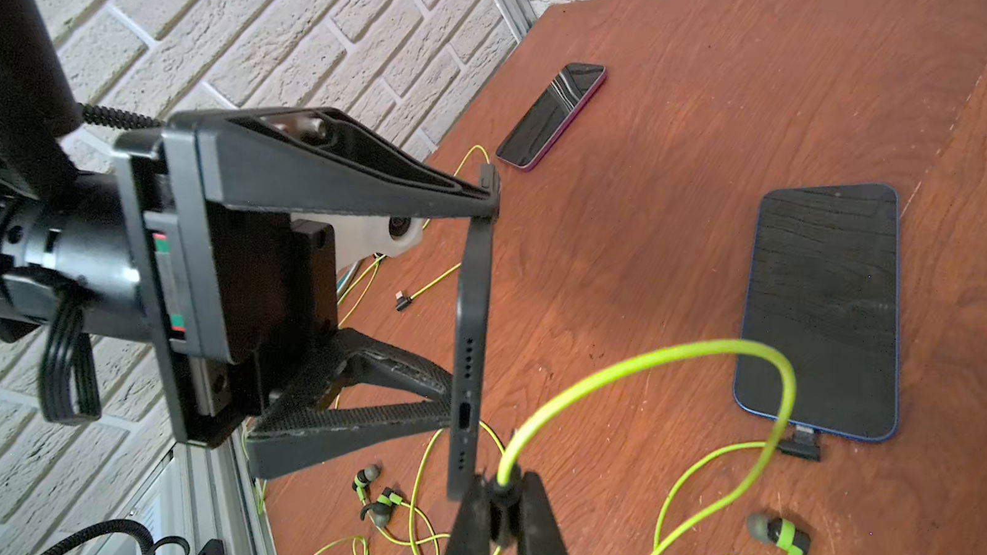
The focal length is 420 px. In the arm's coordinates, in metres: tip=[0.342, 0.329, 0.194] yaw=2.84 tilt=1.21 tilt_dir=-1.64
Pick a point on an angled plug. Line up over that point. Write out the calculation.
Angled plug: at (802, 447)
Going straight down, the gripper lands at: (509, 499)
Offset right in the image ≈ 0.067 m
Offset up in the image ≈ 0.044 m
Image right, in the arm's axes = (cos(yaw), sin(yaw)) = (cos(2.84), sin(2.84)) = (-0.955, 0.297)
Image up, in the arm's axes = (-sin(yaw), cos(yaw)) = (-0.297, -0.955)
Move = offset right × image right + offset up × image up = 0.067 × (-0.955, 0.297) + 0.044 × (-0.297, -0.955) = (-0.077, -0.022) m
New position = tip + move = (0.342, 0.329) + (-0.077, -0.022) = (0.265, 0.307) m
Distance to move = √((-0.077)² + (-0.022)²) = 0.080 m
Lined up to begin with (within 0.02 m)? 0.080 ≥ 0.02, so no
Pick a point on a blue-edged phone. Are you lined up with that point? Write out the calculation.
Blue-edged phone: at (823, 309)
Going straight down, the gripper lands at: (509, 499)
Offset right in the image ≈ 0.102 m
Offset up in the image ≈ 0.109 m
Image right, in the arm's axes = (cos(yaw), sin(yaw)) = (cos(2.84), sin(2.84)) = (-0.955, 0.297)
Image up, in the arm's axes = (-sin(yaw), cos(yaw)) = (-0.297, -0.955)
Move = offset right × image right + offset up × image up = 0.102 × (-0.955, 0.297) + 0.109 × (-0.297, -0.955) = (-0.130, -0.074) m
New position = tip + move = (0.342, 0.329) + (-0.130, -0.074) = (0.212, 0.255) m
Distance to move = √((-0.130)² + (-0.074)²) = 0.150 m
Lined up (within 0.02 m)? 0.150 ≥ 0.02, so no
